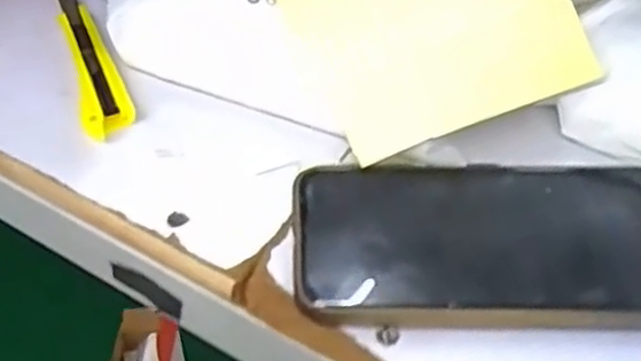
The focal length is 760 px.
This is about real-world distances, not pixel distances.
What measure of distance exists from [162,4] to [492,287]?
0.21m

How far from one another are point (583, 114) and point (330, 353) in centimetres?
15.2

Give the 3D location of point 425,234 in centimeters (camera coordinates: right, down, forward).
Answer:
(4.1, 2.1, 30.6)

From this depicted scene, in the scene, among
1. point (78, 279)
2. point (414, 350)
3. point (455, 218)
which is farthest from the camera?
point (78, 279)

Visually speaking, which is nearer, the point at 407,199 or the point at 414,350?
the point at 414,350

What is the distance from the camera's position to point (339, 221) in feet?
1.00

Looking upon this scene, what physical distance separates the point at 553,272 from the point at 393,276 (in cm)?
5.7

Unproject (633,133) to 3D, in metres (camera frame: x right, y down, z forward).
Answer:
(0.128, -0.019, 0.334)

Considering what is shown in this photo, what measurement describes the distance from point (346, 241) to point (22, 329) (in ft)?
2.62

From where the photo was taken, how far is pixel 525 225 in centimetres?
30.5

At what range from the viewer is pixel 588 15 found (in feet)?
1.14

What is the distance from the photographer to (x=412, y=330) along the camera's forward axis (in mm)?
279

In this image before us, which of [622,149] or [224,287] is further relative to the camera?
[622,149]

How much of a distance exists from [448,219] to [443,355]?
6.0 cm

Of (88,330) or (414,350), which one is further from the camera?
(88,330)

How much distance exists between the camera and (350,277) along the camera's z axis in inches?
11.19

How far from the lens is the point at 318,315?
279mm

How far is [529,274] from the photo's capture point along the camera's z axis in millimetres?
289

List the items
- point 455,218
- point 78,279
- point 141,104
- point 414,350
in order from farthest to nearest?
point 78,279 > point 141,104 > point 455,218 > point 414,350

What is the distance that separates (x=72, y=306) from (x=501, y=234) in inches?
30.13

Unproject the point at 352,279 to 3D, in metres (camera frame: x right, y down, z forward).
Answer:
(0.012, 0.037, 0.284)

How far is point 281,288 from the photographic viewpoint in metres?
0.29

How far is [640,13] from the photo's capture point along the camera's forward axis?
13.68 inches
